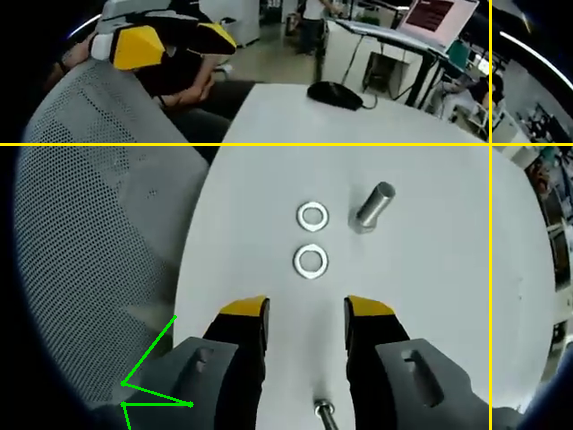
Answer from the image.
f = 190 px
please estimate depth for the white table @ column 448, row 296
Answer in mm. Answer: 168 mm
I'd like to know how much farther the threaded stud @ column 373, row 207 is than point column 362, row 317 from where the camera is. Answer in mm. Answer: 89 mm
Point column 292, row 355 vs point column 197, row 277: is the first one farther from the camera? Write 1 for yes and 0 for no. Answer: 0
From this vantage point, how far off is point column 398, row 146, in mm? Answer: 282 mm
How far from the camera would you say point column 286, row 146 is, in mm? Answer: 261 mm
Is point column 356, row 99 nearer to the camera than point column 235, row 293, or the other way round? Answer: point column 235, row 293
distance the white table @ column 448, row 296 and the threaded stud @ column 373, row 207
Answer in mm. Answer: 163 mm
